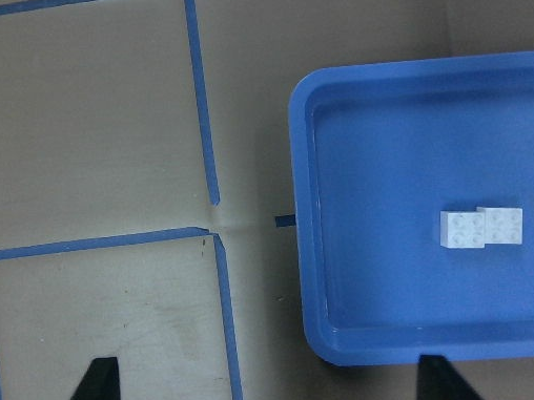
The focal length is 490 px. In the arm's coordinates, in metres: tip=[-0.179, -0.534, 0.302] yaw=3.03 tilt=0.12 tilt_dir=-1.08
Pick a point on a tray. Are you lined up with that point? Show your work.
Tray: pixel (399, 143)
Where the gripper would land: (267, 242)
Gap right in the image ≈ 0.125 m
Gap up in the image ≈ 0.094 m
Image right, in the arm's axes = (cos(yaw), sin(yaw)) = (cos(3.03), sin(3.03)) = (-0.994, 0.111)
Image up, in the arm's axes = (-sin(yaw), cos(yaw)) = (-0.111, -0.994)
Move = gap right · image right + gap up · image up = 0.125 · (-0.994, 0.111) + 0.094 · (-0.111, -0.994) = (-0.135, -0.080) m
Target = tip + move = (-0.179, -0.534) + (-0.135, -0.080) = (-0.314, -0.614) m
Distance to move = √((-0.135)² + (-0.080)²) = 0.157 m
Lined up (within 0.02 m)? 0.157 ≥ 0.02, so no
